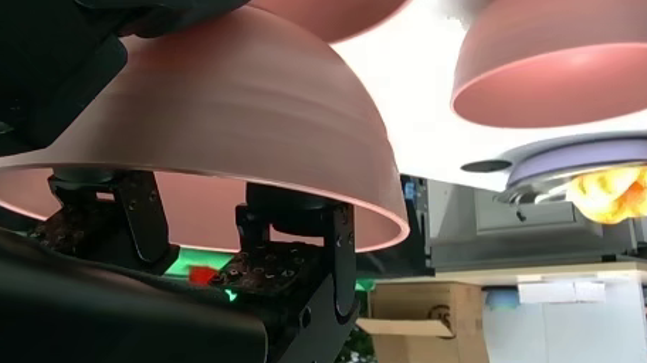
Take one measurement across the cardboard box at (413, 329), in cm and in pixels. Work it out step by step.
True size ≈ 40.2 cm
Edge pixels: (363, 329), (481, 329)
Size in the image = 481 - 363 = 118 px
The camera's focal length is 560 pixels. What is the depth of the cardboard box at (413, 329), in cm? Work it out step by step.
Depth = focal length · true size / size in the image = 560 · 40.2 / 118 = 190.8 cm
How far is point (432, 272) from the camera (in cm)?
106.8
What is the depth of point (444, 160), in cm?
61.3
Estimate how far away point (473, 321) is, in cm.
190.8
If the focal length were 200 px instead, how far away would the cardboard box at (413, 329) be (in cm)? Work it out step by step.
Depth = focal length · true size / size in the image = 200 · 40.2 / 118 = 68.1 cm
